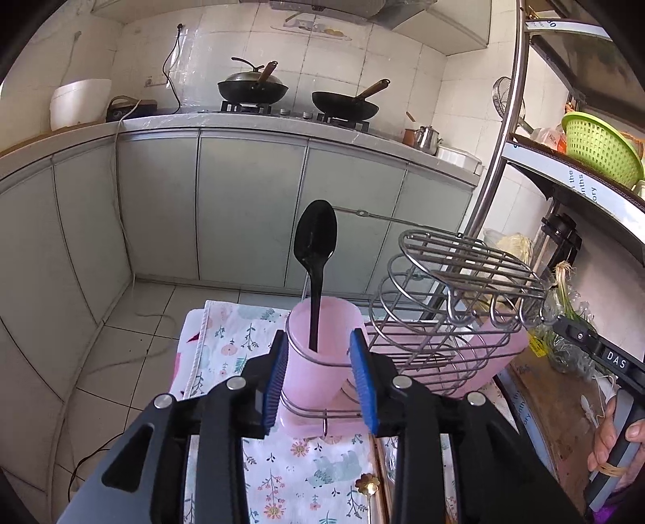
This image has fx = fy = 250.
<question>Of the spot at pixel (338, 419) and the spot at pixel (488, 219), which sits deeper in the scene?</question>
<answer>spot at pixel (488, 219)</answer>
<question>Order the spot at pixel (523, 246) and the spot at pixel (404, 82) by distance to the camera: which is closest?</question>
<answer>spot at pixel (523, 246)</answer>
<question>How far back from the lens is the spot at pixel (287, 120) in cm? Digits only.</question>
<answer>72.2</answer>
<question>Not the pixel distance, the real one: how far is the spot at pixel (523, 246) from the spot at pixel (287, 120) in cm? Digits only.</question>
<answer>80.0</answer>
<question>Give me the direct distance from the spot at pixel (338, 419) to the spot at pixel (488, 219). Measure in cm. Digits only.</question>
<answer>103.0</answer>
<question>How far does the camera sit from the spot at pixel (488, 218) in cm? Digits only.</question>
<answer>87.9</answer>
